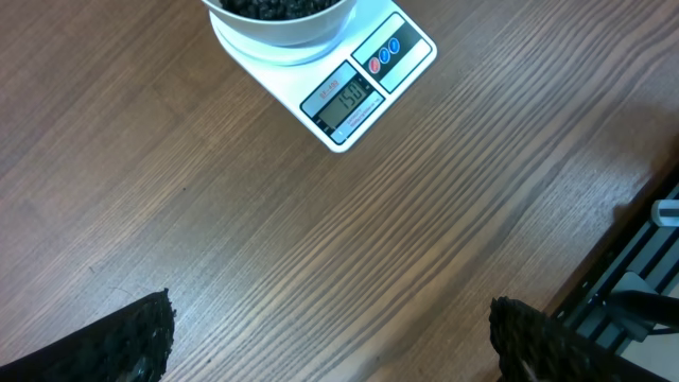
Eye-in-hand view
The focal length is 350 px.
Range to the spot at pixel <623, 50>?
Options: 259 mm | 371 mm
371 mm
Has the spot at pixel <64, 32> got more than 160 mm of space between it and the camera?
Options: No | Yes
Yes
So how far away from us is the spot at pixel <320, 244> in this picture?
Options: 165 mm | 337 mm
337 mm
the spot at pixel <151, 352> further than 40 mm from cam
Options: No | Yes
Yes
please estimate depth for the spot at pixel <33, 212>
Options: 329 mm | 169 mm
329 mm
